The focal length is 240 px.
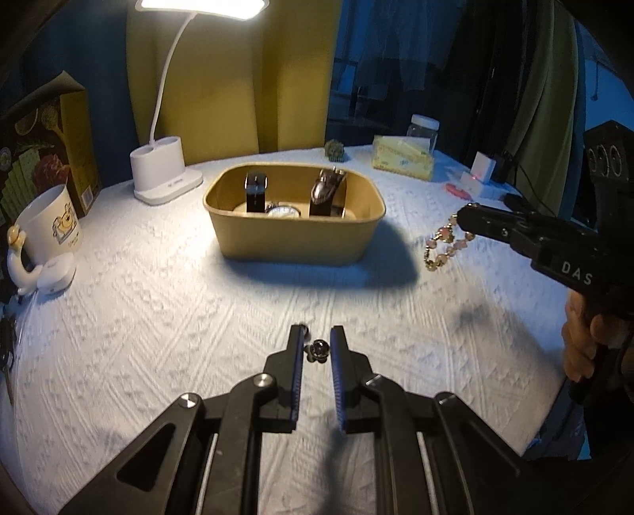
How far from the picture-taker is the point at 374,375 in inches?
3.20

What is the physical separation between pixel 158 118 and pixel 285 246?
36.7 cm

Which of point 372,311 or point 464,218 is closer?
point 464,218

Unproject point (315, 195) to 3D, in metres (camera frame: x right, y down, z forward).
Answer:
(0.001, -0.066, 0.209)

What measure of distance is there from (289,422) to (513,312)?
10.51 inches

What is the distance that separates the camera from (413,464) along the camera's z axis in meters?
0.042

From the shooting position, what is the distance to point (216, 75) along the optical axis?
0.292 meters

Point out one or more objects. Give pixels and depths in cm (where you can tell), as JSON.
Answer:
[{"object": "white textured tablecloth", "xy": [159, 317], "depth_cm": 16.7}, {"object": "small dark ring", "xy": [317, 351]}, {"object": "tan box", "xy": [295, 234], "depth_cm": 19.5}]

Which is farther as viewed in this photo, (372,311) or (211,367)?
(372,311)

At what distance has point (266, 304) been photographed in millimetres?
192

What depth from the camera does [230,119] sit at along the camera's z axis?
36.8 cm

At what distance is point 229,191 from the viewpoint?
25.5 cm

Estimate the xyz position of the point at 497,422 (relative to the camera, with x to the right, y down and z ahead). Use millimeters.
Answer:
(144, 120, 122)

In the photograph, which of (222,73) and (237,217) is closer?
(237,217)

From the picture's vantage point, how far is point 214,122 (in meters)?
0.358

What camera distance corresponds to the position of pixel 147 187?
0.960 ft

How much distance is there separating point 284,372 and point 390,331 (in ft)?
0.397

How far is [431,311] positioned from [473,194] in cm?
37.0
